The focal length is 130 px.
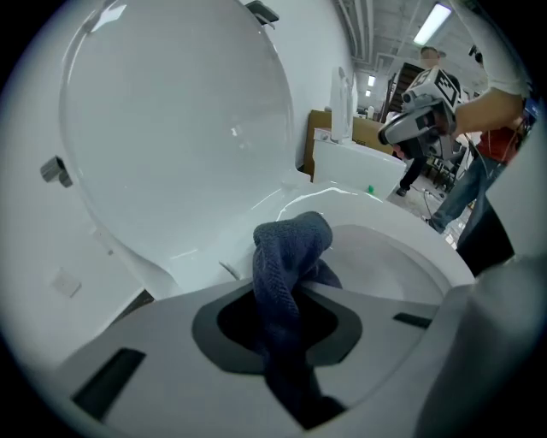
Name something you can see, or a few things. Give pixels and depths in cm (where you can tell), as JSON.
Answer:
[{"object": "cloth", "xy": [291, 249], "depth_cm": 8.1}, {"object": "seat", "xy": [376, 214]}]

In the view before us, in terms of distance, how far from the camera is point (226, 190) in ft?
0.560

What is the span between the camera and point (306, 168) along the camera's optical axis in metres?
1.295

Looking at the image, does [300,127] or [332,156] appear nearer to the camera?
[332,156]

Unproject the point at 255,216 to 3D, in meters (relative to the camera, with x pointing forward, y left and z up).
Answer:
(0.204, 0.027, 0.000)

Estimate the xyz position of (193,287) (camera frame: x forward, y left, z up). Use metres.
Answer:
(0.116, 0.086, -0.078)

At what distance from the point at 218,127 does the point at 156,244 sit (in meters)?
0.150

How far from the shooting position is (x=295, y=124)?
2.912 feet

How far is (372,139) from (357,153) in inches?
16.71

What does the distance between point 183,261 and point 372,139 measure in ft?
4.475

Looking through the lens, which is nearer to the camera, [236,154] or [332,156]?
[236,154]

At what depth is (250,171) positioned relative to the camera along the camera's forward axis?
200 millimetres

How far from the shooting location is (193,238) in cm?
13.8

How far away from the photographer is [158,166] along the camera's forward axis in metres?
0.094

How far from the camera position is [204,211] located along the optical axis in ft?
0.484

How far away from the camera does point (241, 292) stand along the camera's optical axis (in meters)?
0.074

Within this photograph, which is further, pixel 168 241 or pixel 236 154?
pixel 236 154

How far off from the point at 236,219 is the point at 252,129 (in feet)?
0.470
